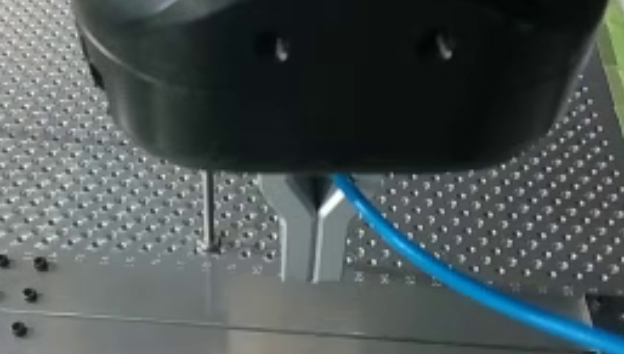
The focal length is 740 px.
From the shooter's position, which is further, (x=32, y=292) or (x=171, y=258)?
(x=171, y=258)

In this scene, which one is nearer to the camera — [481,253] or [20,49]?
[481,253]

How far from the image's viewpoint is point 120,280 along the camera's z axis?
1.817ft

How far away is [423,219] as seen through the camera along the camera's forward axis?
626 millimetres

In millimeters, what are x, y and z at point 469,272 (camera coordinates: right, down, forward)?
(123, 76, 588)

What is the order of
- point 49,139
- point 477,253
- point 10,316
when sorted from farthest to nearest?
1. point 49,139
2. point 477,253
3. point 10,316

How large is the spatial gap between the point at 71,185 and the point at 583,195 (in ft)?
1.45

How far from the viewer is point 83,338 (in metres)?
0.51

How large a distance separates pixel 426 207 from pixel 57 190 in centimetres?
31.5

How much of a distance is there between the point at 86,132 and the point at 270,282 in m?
0.24

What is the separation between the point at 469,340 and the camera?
543 millimetres

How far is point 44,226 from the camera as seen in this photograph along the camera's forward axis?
1.917 ft

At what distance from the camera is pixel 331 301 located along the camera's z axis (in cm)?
55.7

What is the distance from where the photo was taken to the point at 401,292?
56.9 cm

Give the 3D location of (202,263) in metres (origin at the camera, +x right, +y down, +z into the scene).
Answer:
(-0.086, 0.068, 0.573)

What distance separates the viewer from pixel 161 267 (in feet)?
1.85

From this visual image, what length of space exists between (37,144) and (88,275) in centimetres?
16.4

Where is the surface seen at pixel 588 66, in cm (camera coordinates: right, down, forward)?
(28.6, -11.4, 80.3)

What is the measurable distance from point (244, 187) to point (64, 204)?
15.2 cm

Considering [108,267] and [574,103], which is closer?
[108,267]

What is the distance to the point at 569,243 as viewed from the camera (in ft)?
2.03

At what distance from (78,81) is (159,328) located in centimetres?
30.9

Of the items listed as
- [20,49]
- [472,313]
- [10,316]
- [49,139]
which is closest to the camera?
[10,316]
